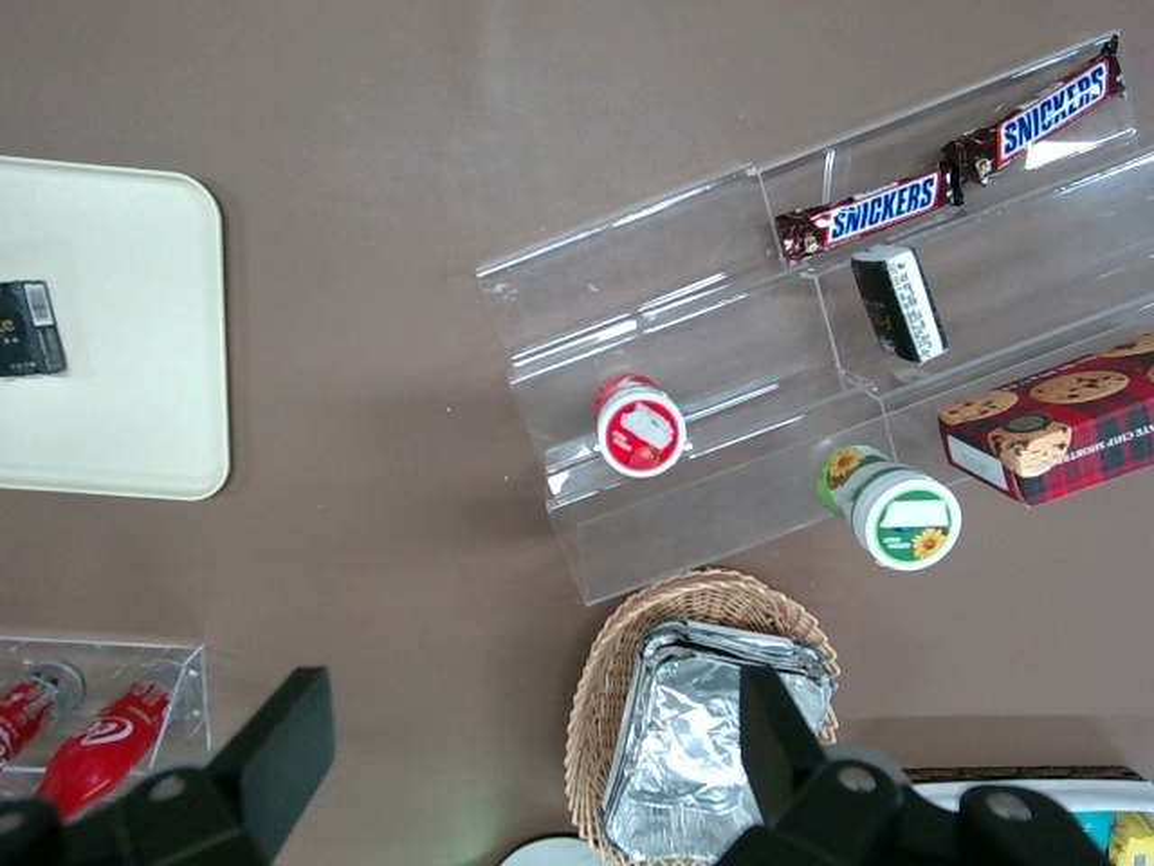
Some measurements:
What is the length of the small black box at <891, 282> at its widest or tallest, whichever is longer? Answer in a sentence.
The physical length of the small black box at <891, 282> comes to roughly 7.7 centimetres.

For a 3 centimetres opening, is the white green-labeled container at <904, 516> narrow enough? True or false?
false

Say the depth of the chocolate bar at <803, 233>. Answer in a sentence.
In camera coordinates, the chocolate bar at <803, 233> has a depth of 49.8 centimetres.

